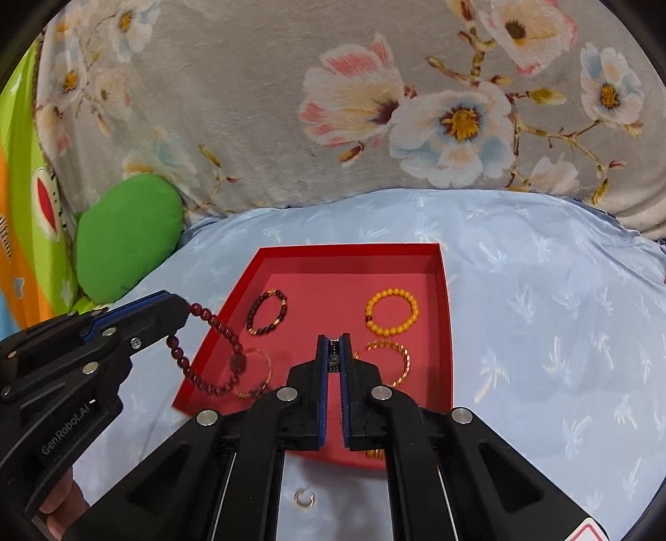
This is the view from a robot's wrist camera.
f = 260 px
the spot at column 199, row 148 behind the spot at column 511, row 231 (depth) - 12.9 centimetres
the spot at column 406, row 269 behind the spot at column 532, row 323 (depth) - 9.1 centimetres
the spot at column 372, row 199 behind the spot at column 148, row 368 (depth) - 15.6 centimetres
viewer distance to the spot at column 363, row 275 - 33.6 centimetres
